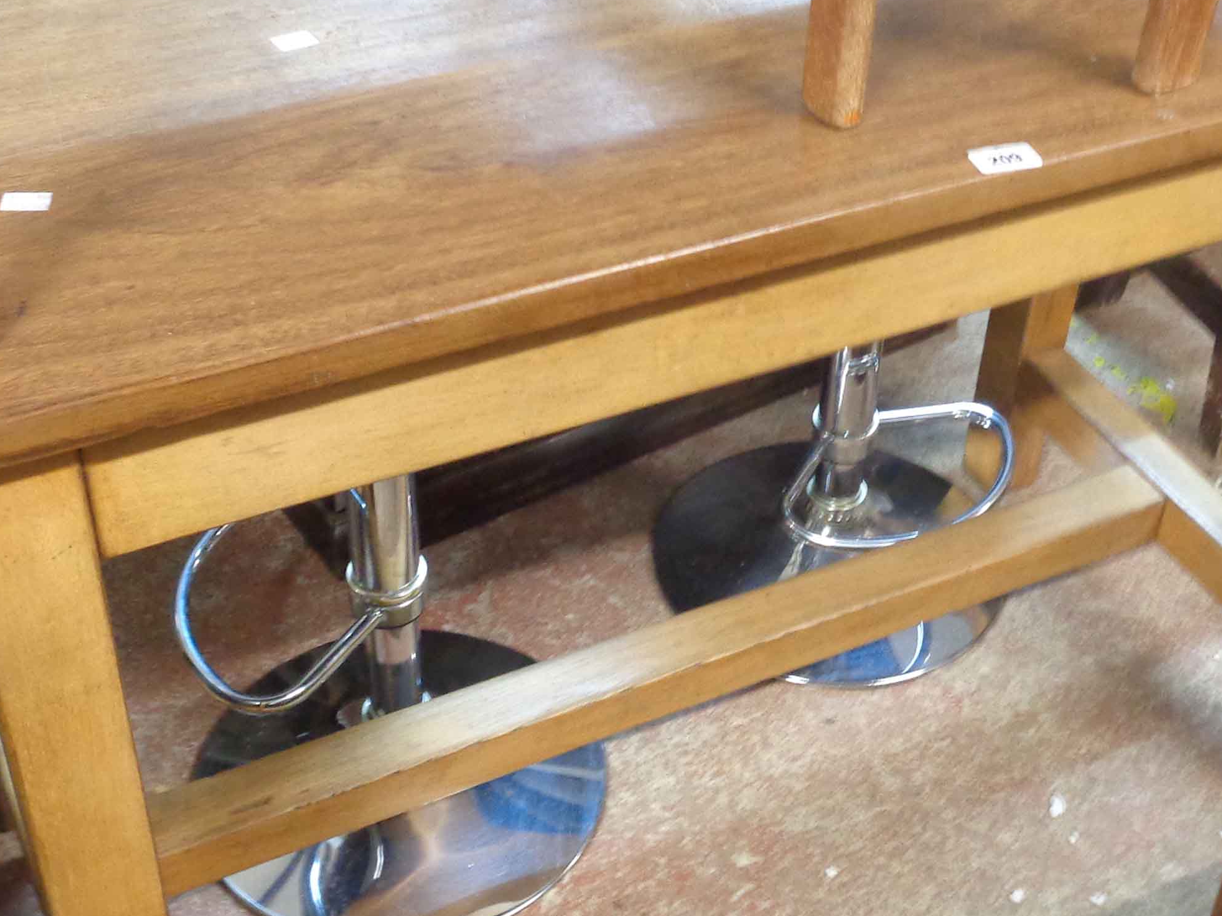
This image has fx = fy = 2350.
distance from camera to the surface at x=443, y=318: 50.2 in
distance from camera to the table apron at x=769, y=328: 56.1 in
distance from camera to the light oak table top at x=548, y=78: 57.6 in
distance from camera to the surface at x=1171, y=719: 86.8 in
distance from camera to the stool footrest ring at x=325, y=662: 76.8 in
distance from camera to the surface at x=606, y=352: 54.3 in
